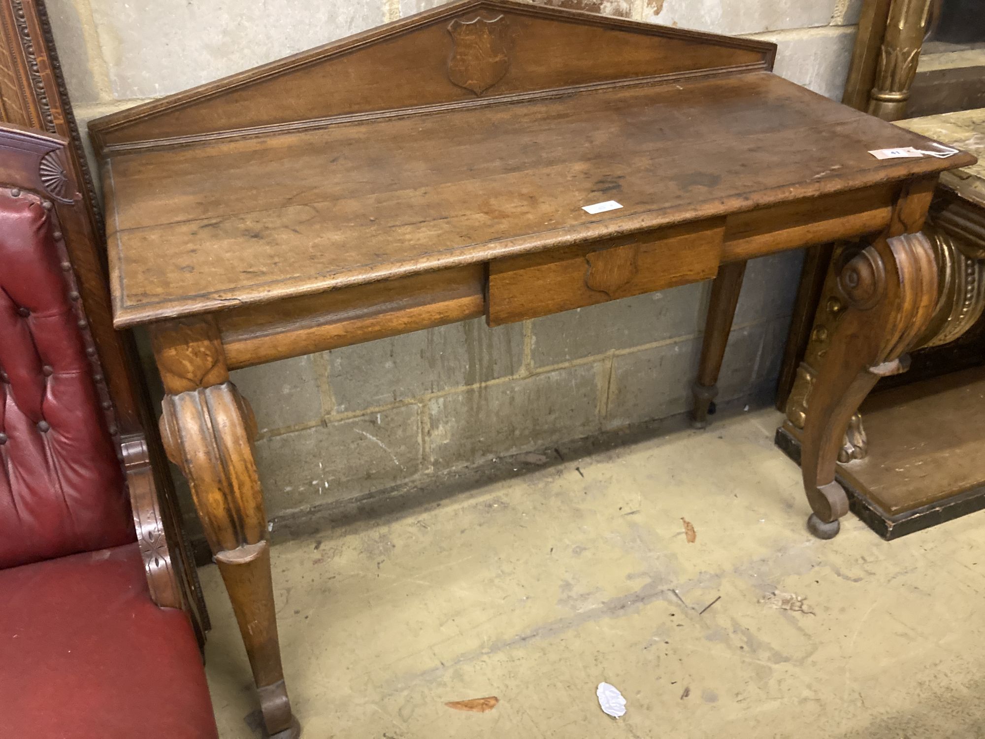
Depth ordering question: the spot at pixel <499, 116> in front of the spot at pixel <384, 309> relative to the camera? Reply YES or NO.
NO
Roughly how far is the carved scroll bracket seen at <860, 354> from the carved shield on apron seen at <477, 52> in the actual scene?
~0.86 metres
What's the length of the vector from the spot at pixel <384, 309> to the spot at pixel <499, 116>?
~0.52 metres
